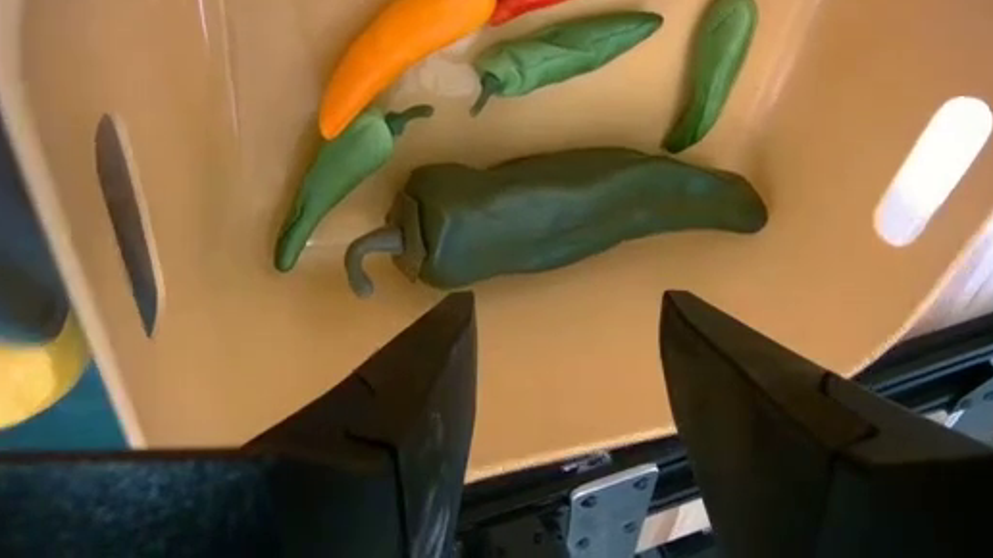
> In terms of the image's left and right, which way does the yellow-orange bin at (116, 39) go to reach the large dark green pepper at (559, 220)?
right
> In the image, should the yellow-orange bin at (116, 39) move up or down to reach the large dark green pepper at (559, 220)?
down
